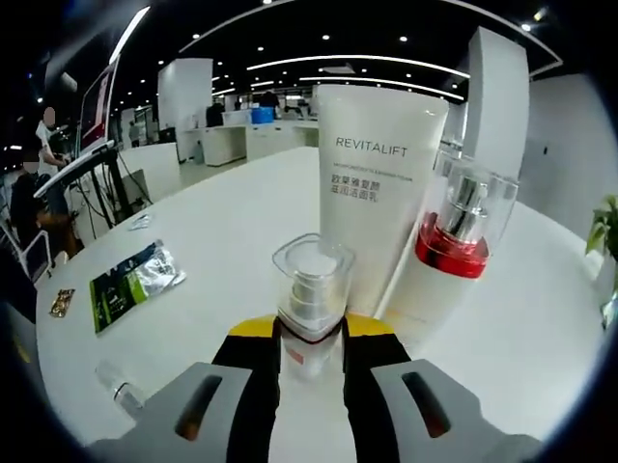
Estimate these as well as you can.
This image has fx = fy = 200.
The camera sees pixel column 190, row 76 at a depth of 9 ft.
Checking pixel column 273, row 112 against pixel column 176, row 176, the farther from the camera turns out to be pixel column 273, row 112.
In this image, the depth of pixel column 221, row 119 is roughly 9 ft.
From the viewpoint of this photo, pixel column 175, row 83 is 9 ft away.
